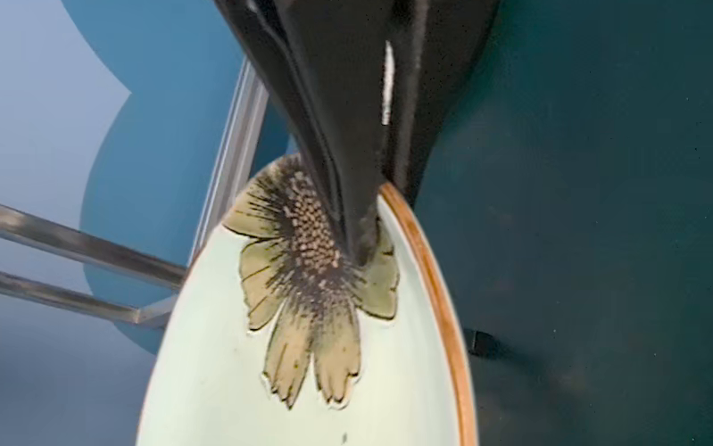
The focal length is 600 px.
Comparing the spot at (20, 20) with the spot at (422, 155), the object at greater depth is the spot at (20, 20).
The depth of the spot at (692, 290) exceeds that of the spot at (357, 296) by 8.5 cm.
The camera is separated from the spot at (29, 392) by 59.2 cm.
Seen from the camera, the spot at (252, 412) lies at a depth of 20.4 cm.
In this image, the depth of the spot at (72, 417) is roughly 60.2 cm.
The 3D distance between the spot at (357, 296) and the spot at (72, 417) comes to 51.2 cm.
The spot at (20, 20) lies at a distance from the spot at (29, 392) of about 32.1 cm.
